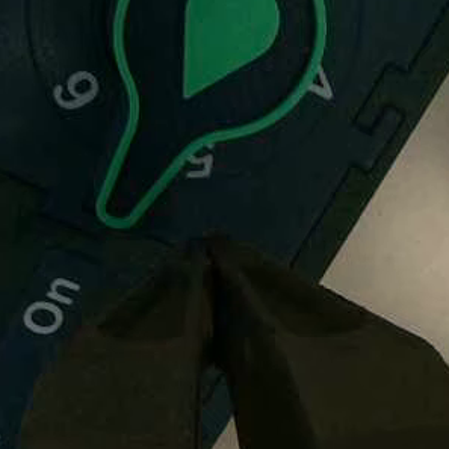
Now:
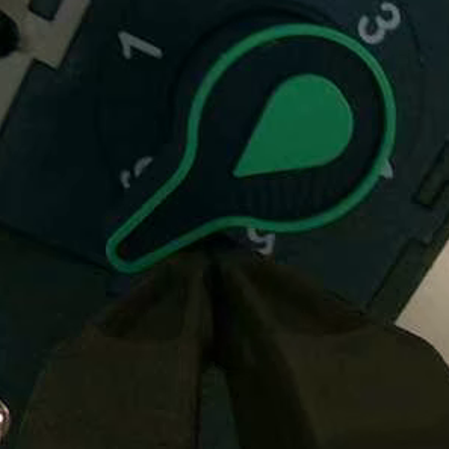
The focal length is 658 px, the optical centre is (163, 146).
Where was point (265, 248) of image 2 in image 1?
[205, 173]
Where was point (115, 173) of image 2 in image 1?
[48, 88]
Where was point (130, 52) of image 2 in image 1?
out of view
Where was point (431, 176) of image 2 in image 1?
[372, 98]
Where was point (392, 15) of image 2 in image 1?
out of view
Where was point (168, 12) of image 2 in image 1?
out of view
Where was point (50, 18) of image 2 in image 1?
out of view
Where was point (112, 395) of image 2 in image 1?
on the gripper
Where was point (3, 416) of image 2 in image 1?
out of view
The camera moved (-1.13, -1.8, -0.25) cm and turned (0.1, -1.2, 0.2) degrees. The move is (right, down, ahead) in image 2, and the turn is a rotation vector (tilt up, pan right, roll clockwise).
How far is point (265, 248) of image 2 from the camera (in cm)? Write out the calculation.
In image 1: (205, 173)
Lens distortion: small
Without the rotation = (205, 173) rotated by (-0.1, 1.2, -0.2) degrees = (219, 174)
Disparity in y = 174 - 248 = -74 px
Pixels from centre = 174 - 146 = 28 px
Depth = (focal length * move down - pixels from centre * move ahead) / disparity = (658 * (-1.8) - 28 * (-0.25)) / (-74) = (-1184.4 - (-7)) / (-74) = -1177.4 / (-74) = 15.9 cm
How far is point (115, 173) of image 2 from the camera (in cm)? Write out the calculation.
In image 1: (48, 88)
Lens distortion: small
Without the rotation = (48, 88) rotated by (-0.1, 1.2, -0.2) degrees = (62, 90)
Disparity in y = 90 - 173 = -83 px
Pixels from centre = 90 - 146 = -56 px
Depth = (focal length * move down - pixels from centre * move ahead) / disparity = (658 * (-1.8) - (-56) * (-0.25)) / (-83) = (-1184.4 - 14) / (-83) = -1198.4 / (-83) = 14.4 cm
